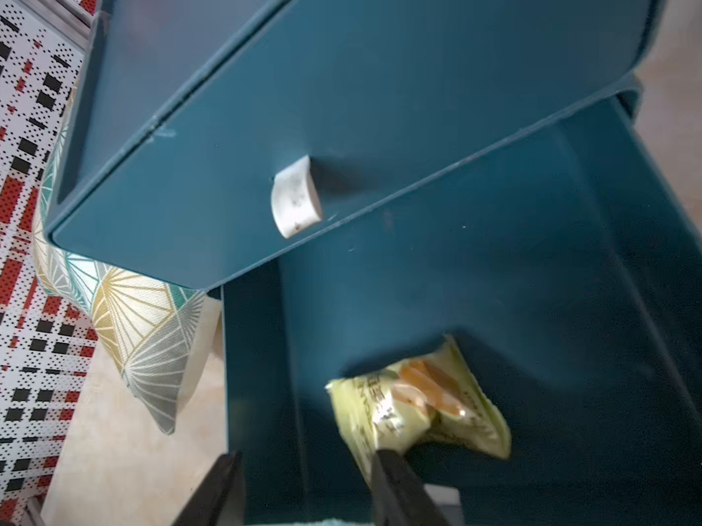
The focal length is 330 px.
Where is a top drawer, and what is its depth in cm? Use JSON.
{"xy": [383, 87], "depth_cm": 8.6}
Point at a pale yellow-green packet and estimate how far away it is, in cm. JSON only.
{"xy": [400, 406], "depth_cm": 15.1}
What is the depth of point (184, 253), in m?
0.144
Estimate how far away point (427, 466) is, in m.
0.158
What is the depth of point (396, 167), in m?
0.113
